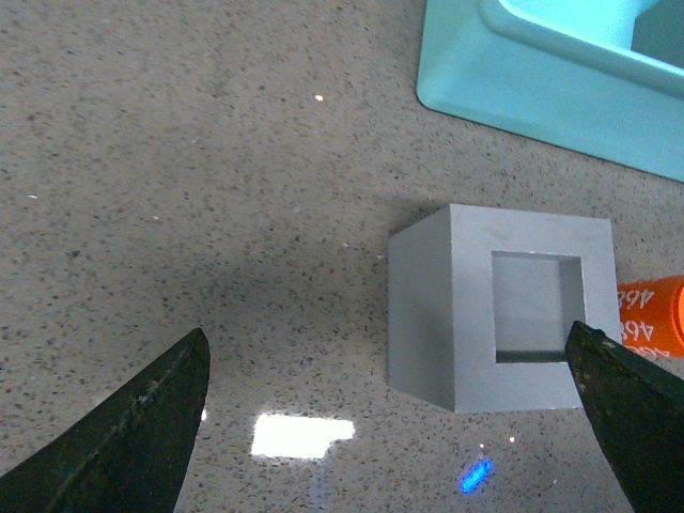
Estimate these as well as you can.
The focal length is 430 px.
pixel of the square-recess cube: (450, 320)
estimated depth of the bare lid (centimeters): No bare lid in this image.
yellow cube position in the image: Can't see any yellow cube.
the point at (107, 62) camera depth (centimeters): 23.9
